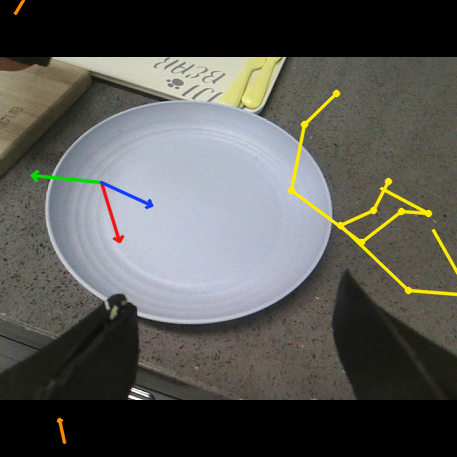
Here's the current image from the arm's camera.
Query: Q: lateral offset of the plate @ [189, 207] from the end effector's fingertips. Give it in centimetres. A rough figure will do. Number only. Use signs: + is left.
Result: 4
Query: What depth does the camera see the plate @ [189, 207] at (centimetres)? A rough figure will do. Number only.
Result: 31
